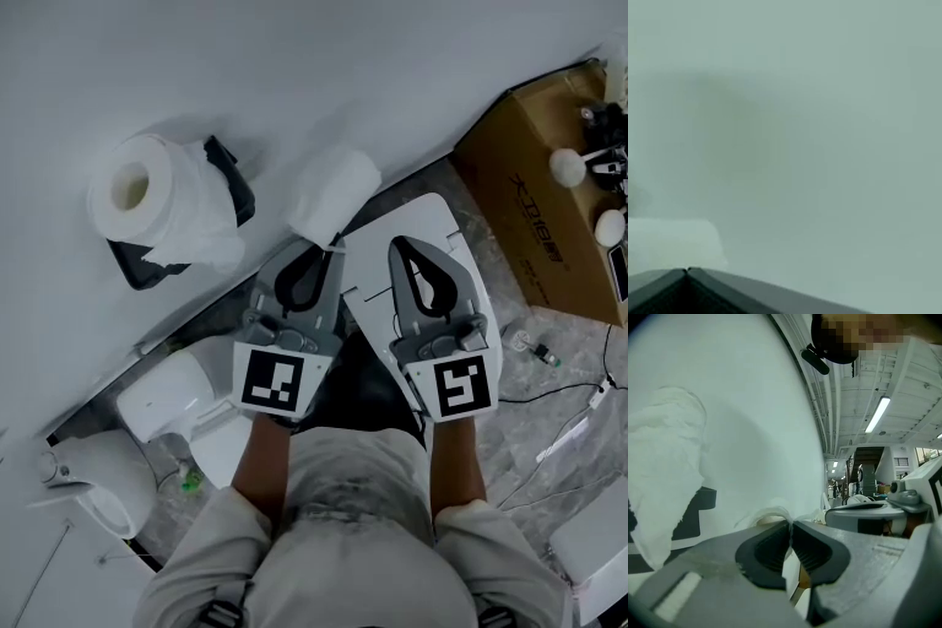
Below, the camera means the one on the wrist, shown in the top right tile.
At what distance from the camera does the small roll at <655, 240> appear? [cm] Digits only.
13.4
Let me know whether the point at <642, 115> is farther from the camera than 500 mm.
No.
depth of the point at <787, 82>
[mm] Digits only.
361
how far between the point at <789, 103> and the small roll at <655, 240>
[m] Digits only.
0.279
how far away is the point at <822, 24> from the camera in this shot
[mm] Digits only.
415
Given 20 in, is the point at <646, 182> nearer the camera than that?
Yes.
